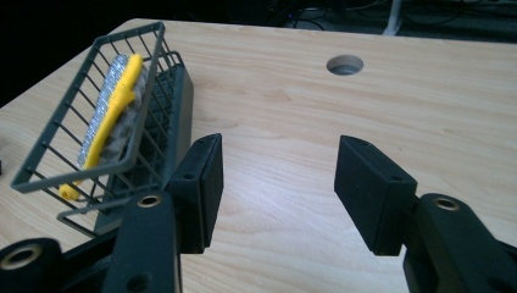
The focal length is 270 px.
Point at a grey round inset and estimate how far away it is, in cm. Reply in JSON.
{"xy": [345, 64], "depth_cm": 39.4}
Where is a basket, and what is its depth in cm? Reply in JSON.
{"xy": [135, 175], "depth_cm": 25.5}
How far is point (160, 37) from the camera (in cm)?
30.7
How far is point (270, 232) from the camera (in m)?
0.239
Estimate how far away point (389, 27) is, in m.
1.494
